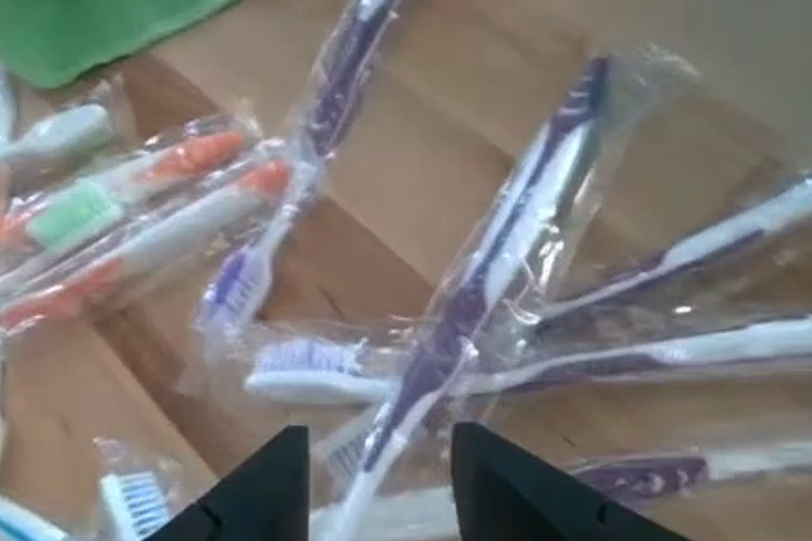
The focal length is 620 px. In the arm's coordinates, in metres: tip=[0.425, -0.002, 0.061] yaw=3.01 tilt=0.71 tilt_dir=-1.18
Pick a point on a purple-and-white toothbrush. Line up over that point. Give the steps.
Purple-and-white toothbrush: at (443, 360)
Where the gripper would land: (462, 461)
Error right in the picture: about -0.002 m
Error up in the picture: about 0.026 m
Picture right, in the arm's axes = (cos(yaw), sin(yaw)) = (cos(3.01), sin(3.01)) = (-0.991, 0.131)
Picture up, in the arm's axes = (-sin(yaw), cos(yaw)) = (-0.131, -0.991)
Move = error right * picture right + error up * picture up = -0.002 * (-0.991, 0.131) + 0.026 * (-0.131, -0.991) = (-0.001, -0.026) m
Target = tip + move = (0.425, -0.002) + (-0.001, -0.026) = (0.424, -0.028) m
Length of the move = sqrt((-0.001)^2 + (-0.026)^2) = 0.026 m
Lined up already (within 0.02 m)? 0.026 >= 0.02, so no
